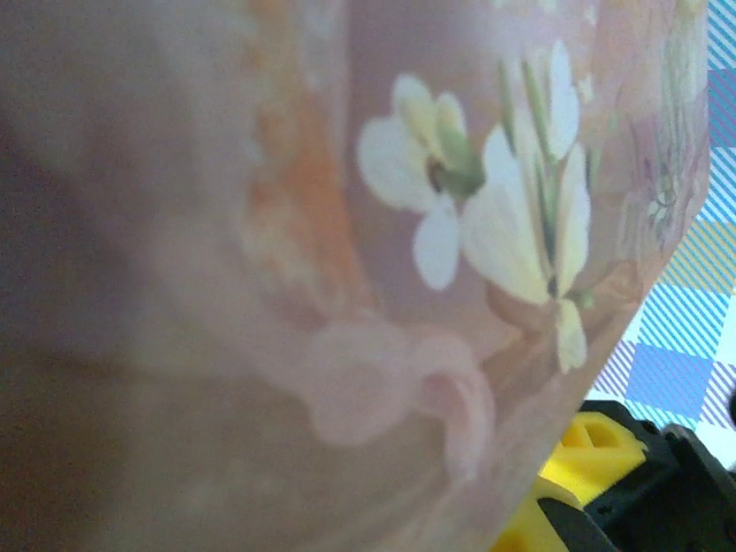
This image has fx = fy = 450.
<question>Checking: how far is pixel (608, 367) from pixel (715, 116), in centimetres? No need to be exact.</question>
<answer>roughly 35 centimetres</answer>
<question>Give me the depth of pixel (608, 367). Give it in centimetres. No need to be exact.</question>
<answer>It's about 65 centimetres away.</answer>
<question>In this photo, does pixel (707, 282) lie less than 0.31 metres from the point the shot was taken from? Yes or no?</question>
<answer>No</answer>
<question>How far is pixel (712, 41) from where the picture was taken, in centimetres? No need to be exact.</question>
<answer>53 centimetres.</answer>
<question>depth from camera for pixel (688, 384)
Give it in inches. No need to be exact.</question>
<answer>About 24 inches from the camera.</answer>
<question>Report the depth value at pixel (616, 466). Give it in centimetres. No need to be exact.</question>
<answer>Depth: 15 centimetres.</answer>
